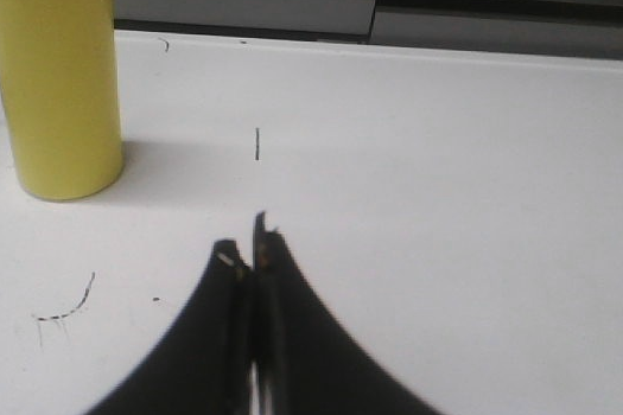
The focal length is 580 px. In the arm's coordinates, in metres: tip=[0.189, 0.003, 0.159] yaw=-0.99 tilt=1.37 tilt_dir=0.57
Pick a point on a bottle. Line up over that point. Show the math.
Bottle: at (55, 43)
Where the gripper would land: below the picture
Gap right in the picture ≈ -0.093 m
Gap up in the picture ≈ 0.181 m
Picture right, in the arm's axes = (cos(yaw), sin(yaw)) = (cos(-0.99), sin(-0.99)) = (0.549, -0.836)
Picture up, in the arm's axes = (-sin(yaw), cos(yaw)) = (0.836, 0.549)
Move = gap right · picture right + gap up · picture up = -0.093 · (0.549, -0.836) + 0.181 · (0.836, 0.549) = (0.100, 0.177) m
Target = tip + move = (0.189, 0.003) + (0.100, 0.177) = (0.289, 0.180) m
Distance to move = √(0.100² + 0.177²) = 0.203 m
Lined up before the move (within 0.02 m)? 0.203 ≥ 0.02, so no
